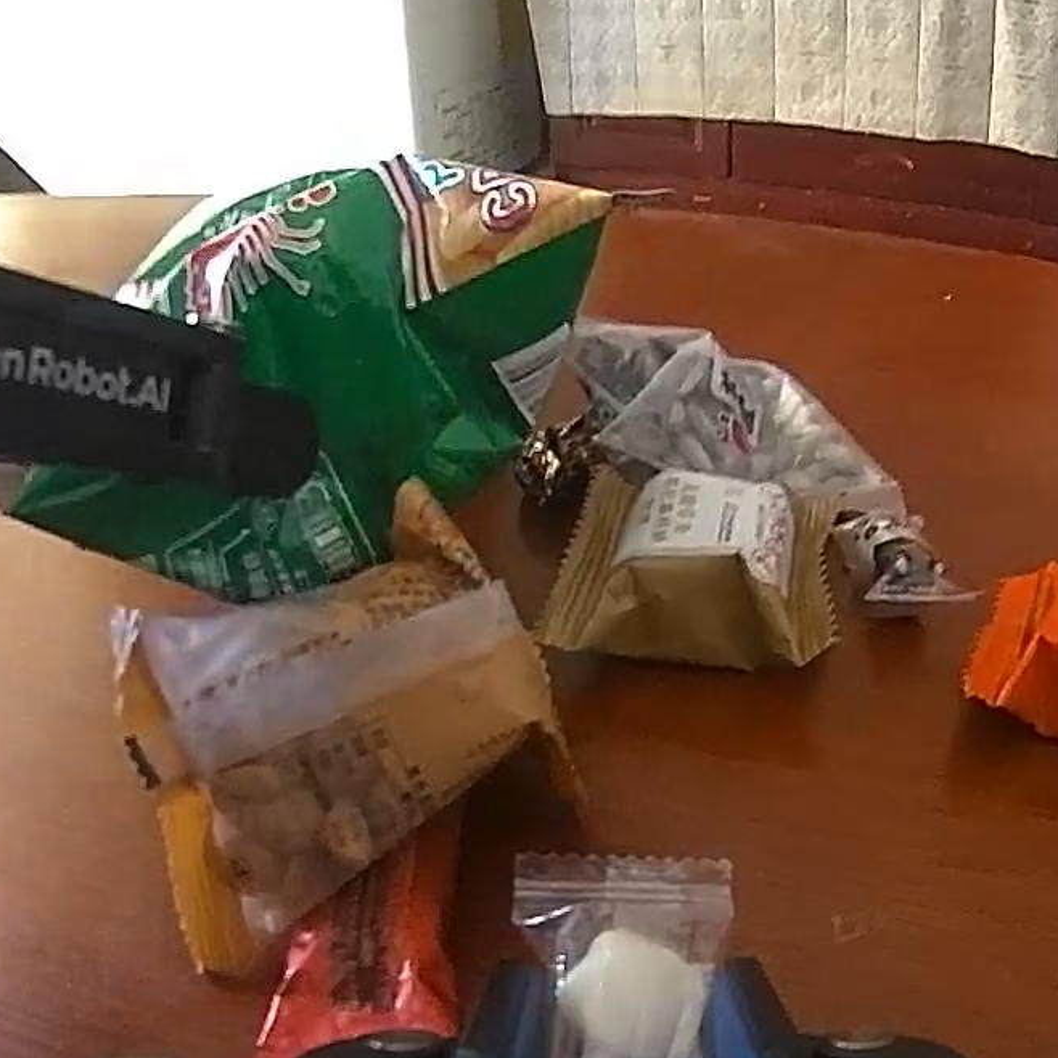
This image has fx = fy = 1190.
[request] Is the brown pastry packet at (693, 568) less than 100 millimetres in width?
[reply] yep
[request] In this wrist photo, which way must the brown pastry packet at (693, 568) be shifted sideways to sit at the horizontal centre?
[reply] left
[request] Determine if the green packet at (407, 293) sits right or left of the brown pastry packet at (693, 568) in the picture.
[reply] left
